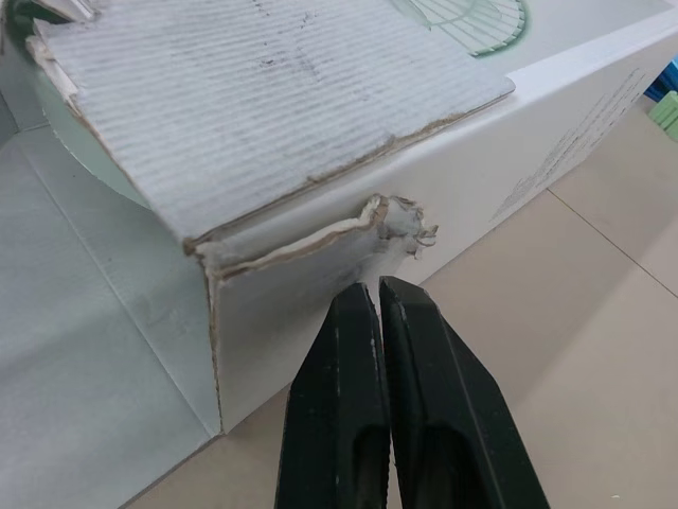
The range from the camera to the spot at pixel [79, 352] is 12.3 cm.
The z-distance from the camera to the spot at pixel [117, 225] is 15.1 cm.
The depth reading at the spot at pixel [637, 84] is 17.9 cm.
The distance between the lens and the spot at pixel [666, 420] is 15.4 cm.
